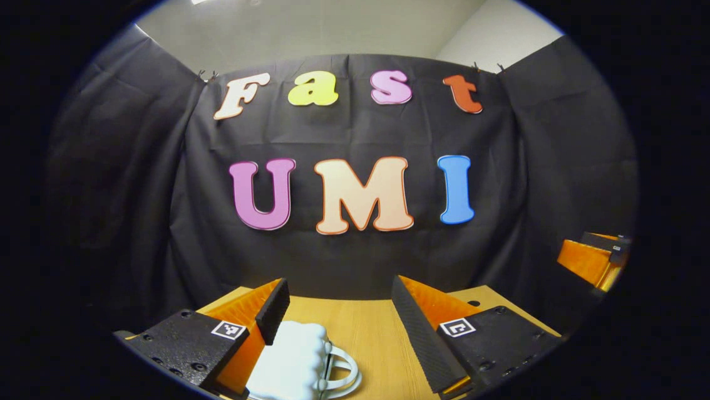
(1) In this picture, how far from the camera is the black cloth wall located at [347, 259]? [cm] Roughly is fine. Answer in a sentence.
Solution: The depth of the black cloth wall located at [347, 259] is 74 centimeters.
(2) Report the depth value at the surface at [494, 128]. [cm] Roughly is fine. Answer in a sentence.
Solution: In camera coordinates, the surface at [494, 128] has a depth of 74 centimeters.
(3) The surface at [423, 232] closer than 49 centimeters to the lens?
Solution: no
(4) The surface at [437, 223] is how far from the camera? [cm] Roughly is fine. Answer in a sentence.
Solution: Along the camera's viewing axis, the surface at [437, 223] is 72 centimeters out.
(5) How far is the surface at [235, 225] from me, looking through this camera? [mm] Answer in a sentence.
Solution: The camera sees the surface at [235, 225] at a depth of 760 millimeters.
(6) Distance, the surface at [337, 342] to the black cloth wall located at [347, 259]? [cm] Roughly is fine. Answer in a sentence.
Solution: The distance separating the surface at [337, 342] and the black cloth wall located at [347, 259] is roughly 36 centimeters.
